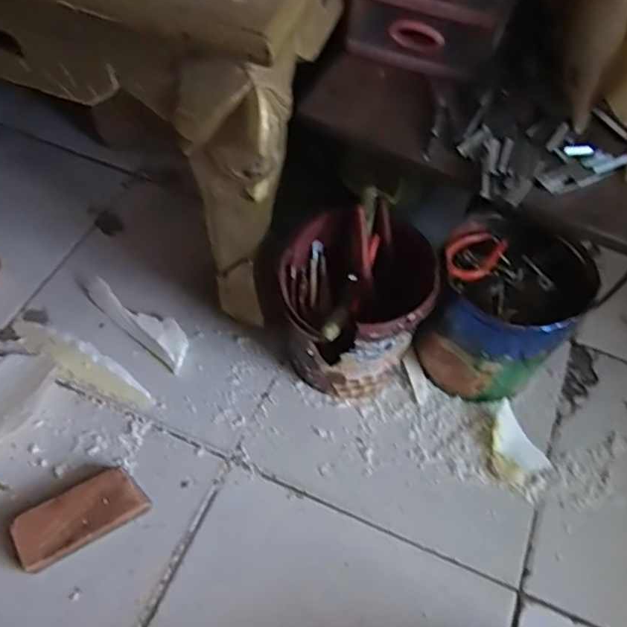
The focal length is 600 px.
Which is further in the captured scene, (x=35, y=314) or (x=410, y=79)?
(x=35, y=314)

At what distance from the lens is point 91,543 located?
541 millimetres

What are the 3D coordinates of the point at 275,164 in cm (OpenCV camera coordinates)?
(-2.9, -11.4, 45.7)

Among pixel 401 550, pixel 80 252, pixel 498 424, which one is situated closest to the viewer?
pixel 401 550

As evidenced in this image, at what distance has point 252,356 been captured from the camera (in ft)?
2.17

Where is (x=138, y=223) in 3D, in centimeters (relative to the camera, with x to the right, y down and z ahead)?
(-21.7, -11.1, 73.9)

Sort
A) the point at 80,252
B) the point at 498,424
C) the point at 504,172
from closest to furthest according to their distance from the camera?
the point at 504,172 → the point at 498,424 → the point at 80,252

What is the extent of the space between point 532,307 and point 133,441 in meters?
0.42

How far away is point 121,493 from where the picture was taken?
547 millimetres

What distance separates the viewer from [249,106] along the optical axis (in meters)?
0.41

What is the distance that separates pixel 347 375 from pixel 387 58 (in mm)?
306

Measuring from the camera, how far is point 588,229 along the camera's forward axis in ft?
1.61

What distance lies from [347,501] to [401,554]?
7.0 cm

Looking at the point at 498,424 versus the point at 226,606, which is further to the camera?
the point at 498,424

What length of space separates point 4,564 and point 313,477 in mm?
289

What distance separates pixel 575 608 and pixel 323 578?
0.23 meters

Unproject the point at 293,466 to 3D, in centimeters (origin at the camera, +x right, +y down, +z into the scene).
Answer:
(-2.0, 15.4, 59.9)

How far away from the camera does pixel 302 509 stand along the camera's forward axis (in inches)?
22.71

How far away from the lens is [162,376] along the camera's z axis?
63.9 cm

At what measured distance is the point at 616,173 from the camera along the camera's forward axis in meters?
0.51

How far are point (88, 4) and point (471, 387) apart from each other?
18.71 inches

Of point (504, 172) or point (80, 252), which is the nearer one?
point (504, 172)

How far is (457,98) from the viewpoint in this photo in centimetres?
53.5
